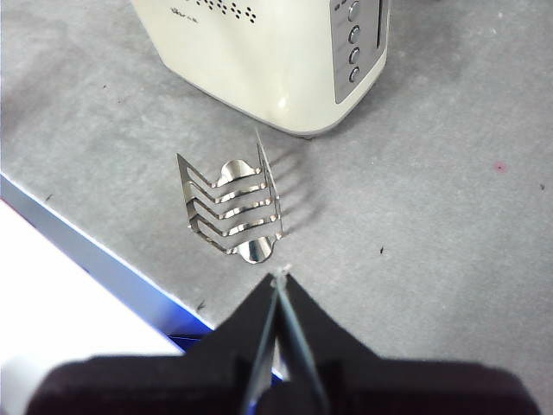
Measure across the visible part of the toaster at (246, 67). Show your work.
True span: about 23.3 cm
Endpoints: (168, 67), (382, 67)
Span in the image = 382 - 168 = 214 px
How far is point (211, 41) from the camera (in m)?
0.336
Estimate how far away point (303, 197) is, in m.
0.370
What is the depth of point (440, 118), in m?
0.386
